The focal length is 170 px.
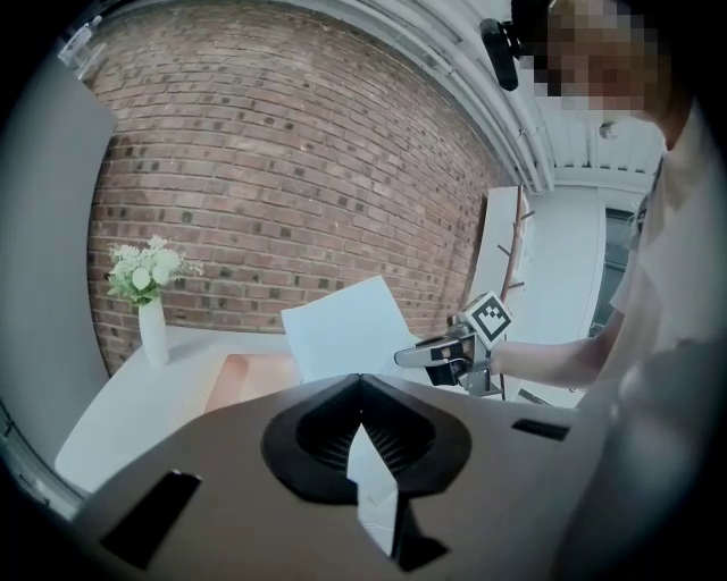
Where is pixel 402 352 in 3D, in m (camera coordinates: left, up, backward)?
(-0.067, -0.098, -0.261)

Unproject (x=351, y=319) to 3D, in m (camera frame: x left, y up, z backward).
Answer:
(0.016, -0.048, -0.287)

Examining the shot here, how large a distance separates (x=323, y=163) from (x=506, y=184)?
2043 mm

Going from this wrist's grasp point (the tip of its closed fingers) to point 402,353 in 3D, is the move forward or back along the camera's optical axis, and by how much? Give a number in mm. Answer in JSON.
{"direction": "forward", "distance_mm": 149}

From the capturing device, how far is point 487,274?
1.094 metres

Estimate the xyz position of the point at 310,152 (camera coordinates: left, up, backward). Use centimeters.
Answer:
(19.6, 54.4, -55.0)

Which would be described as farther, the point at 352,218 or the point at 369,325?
the point at 352,218

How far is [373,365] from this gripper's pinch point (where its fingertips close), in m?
0.170

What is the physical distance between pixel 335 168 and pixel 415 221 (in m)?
0.492

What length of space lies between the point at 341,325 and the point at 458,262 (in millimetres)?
1174

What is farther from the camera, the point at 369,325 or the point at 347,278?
the point at 347,278

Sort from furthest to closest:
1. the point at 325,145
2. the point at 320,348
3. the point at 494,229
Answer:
the point at 494,229
the point at 325,145
the point at 320,348

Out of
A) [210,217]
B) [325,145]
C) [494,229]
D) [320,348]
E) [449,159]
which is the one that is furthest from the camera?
[494,229]

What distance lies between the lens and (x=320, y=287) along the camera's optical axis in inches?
28.26

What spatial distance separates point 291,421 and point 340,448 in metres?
0.052

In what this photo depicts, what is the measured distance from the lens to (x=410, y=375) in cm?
26.0

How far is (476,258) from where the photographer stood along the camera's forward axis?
1269mm

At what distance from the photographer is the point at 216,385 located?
266 mm

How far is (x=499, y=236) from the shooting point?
1.033 m

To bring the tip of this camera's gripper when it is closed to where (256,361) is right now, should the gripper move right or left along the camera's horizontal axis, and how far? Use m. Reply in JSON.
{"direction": "left", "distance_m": 0.310}

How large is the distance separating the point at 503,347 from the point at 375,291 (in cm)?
23.7

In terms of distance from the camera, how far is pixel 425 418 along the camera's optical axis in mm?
57

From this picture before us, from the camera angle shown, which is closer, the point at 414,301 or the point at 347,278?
the point at 347,278

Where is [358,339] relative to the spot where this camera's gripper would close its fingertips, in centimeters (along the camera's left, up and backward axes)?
(1.2, -2.8, -16.8)

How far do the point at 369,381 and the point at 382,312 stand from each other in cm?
20.6

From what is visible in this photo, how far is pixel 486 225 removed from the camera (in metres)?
1.117

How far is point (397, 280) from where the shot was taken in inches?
35.77
